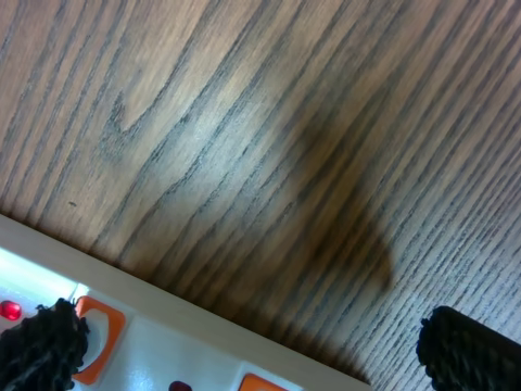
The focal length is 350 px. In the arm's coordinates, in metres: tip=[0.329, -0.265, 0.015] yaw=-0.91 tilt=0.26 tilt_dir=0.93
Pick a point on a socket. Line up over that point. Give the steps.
Socket: at (165, 327)
Going straight down, the gripper lands at: (264, 285)
Error right in the picture ≈ -0.028 m
Error up in the picture ≈ -0.006 m
Picture right, in the arm's axes = (cos(yaw), sin(yaw)) = (cos(-0.91), sin(-0.91)) = (0.614, -0.790)
Picture up, in the arm's axes = (-sin(yaw), cos(yaw)) = (0.790, 0.614)
Move = error right · picture right + error up · picture up = -0.028 · (0.614, -0.790) + (-0.006) · (0.790, 0.614) = (-0.022, 0.018) m
New position = tip + move = (0.329, -0.265) + (-0.022, 0.018) = (0.307, -0.247) m
Distance to move = √((-0.022)² + 0.018²) = 0.028 m
Lined up before the move (within 0.02 m)? 0.028 ≥ 0.02, so no
